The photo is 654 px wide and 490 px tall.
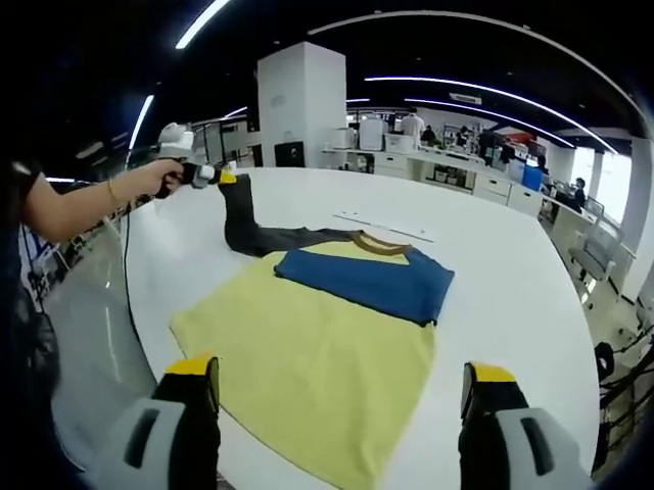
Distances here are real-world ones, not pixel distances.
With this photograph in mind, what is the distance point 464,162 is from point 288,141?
2.35 metres

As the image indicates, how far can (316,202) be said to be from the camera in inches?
27.37

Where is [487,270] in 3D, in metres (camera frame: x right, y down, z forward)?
(0.317, 0.015, 0.374)

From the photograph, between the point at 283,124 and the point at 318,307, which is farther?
the point at 283,124

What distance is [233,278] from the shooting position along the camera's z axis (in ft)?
1.21

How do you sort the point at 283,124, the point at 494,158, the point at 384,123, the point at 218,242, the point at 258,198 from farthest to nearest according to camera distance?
1. the point at 494,158
2. the point at 283,124
3. the point at 384,123
4. the point at 258,198
5. the point at 218,242

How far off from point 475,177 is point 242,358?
7.827 feet

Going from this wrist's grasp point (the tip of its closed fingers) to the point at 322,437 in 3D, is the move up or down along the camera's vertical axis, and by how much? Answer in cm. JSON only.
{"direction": "down", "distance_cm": 11.8}

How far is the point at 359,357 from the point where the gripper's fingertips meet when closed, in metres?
0.13

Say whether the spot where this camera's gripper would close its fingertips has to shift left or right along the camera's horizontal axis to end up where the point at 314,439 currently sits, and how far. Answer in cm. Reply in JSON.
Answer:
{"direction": "left", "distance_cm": 3.4}

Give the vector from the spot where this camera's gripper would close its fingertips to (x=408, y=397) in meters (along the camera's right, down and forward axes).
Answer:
(0.067, 0.093, 0.067)

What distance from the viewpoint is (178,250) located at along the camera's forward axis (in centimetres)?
48.2

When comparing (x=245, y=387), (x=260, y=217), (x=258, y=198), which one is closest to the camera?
(x=245, y=387)

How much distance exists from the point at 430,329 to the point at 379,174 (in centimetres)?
235.7

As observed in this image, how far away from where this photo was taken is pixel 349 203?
2.230ft

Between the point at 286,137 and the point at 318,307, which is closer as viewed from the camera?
the point at 318,307

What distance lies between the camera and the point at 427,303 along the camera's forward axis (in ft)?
0.98

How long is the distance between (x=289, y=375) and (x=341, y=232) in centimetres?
35.3

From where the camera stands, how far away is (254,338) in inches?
10.37

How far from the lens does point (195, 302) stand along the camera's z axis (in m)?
0.32

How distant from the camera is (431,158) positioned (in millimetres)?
2071

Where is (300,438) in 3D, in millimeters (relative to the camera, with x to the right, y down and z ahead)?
(-36, 176, 160)

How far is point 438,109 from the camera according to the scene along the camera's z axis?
4421mm

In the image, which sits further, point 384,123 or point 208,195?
point 384,123

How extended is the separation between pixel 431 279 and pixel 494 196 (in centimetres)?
210.2

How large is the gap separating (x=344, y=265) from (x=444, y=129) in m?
6.25

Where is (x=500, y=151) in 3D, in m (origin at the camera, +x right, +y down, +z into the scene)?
(3.571, -2.448, 3.236)
